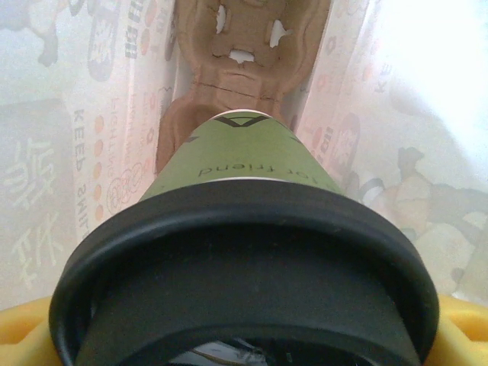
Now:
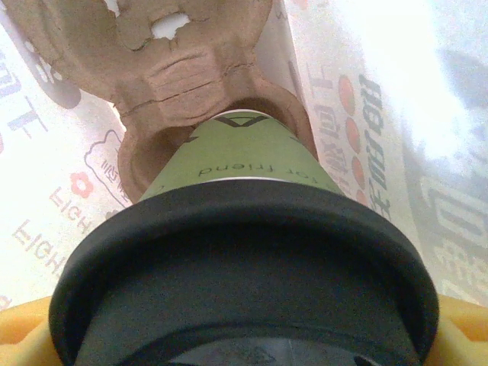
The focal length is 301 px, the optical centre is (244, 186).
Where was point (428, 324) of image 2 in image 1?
on the gripper
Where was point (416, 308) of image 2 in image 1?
on the gripper
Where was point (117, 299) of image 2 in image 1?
on the gripper
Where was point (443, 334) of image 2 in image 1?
on the gripper
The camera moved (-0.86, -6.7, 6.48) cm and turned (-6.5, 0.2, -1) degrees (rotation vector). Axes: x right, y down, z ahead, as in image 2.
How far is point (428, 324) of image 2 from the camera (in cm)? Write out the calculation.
Same point in image 1: it moves with the camera, so can't triangulate
Estimated depth ≈ 6.9 cm
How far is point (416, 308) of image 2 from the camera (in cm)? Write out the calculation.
Same point in image 1: it moves with the camera, so can't triangulate
Estimated depth ≈ 6.7 cm
